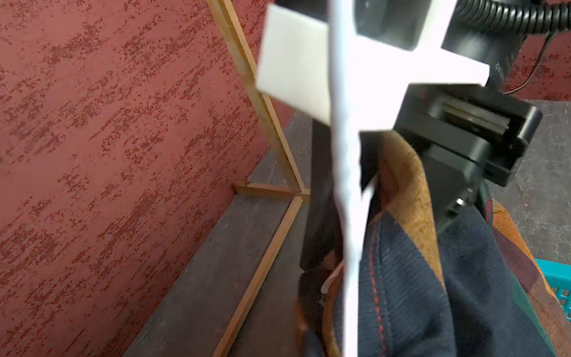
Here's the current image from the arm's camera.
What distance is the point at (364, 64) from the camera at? 72mm
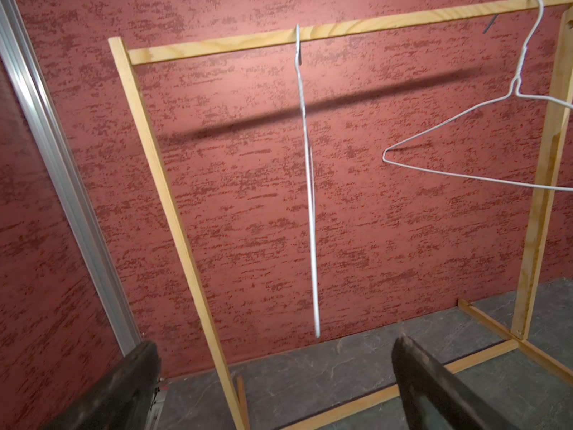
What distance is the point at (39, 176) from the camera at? 394mm
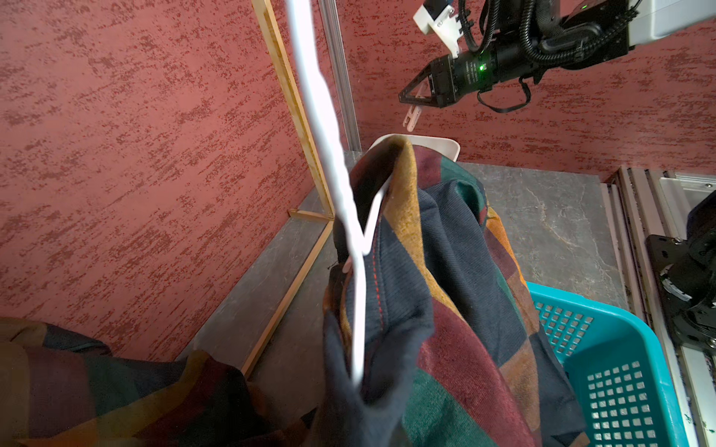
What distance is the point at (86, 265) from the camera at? 354mm
